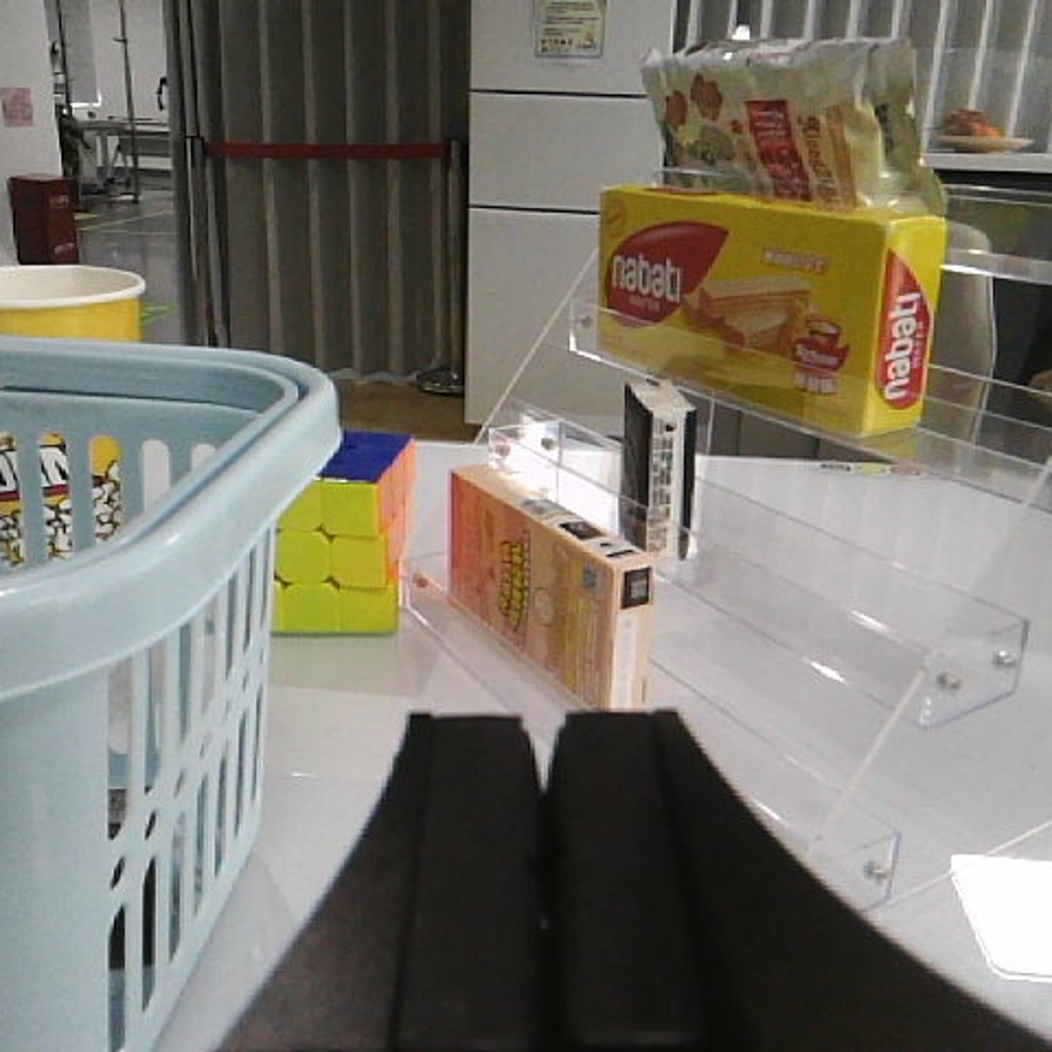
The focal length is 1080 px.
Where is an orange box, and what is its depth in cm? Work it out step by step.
Location: (790, 307)
Endpoints: (756, 401), (775, 203)
Size in the image = √((775 - 756)² + (401 - 203)²) = 199 px
True size ≈ 9.0 cm
Distance = focal length · true size / size in the image = 1080 · 9.0 / 199 = 48.8 cm
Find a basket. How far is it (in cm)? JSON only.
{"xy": [64, 691], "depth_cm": 21.9}
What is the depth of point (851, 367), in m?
0.458
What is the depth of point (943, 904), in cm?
40.6
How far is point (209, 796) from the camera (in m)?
0.338
